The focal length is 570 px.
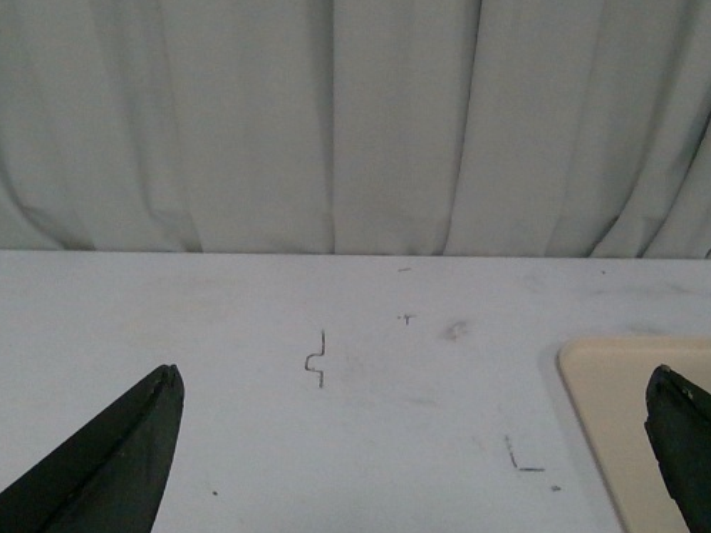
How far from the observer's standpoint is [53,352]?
49.1 cm

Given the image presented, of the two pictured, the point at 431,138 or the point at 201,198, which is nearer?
the point at 431,138

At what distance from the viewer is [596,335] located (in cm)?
51.4

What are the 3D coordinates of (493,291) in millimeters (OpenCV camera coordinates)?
(138, 25, 572)

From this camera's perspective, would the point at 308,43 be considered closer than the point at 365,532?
No

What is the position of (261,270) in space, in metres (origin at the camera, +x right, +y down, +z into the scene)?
(-0.100, 0.004, 0.606)

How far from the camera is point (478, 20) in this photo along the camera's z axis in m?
0.463

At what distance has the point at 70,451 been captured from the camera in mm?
76

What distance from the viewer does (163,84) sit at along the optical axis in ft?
1.633

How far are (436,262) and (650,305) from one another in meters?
0.213

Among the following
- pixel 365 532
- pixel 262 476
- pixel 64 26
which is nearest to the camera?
pixel 365 532

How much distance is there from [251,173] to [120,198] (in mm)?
140

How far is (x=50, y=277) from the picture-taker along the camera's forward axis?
0.593m

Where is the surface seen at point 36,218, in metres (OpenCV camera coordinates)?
(-0.344, -0.051, 0.606)

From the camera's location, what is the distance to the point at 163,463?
0.303ft

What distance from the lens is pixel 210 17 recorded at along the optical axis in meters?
0.453

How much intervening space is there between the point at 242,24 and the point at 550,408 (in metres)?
0.391

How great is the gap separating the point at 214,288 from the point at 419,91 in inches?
10.89

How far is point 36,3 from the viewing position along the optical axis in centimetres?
44.6

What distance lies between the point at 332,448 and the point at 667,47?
0.435 m

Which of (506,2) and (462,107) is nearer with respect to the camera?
(506,2)

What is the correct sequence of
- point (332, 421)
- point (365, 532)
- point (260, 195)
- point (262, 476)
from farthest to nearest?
1. point (260, 195)
2. point (332, 421)
3. point (262, 476)
4. point (365, 532)

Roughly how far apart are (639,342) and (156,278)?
0.468 metres
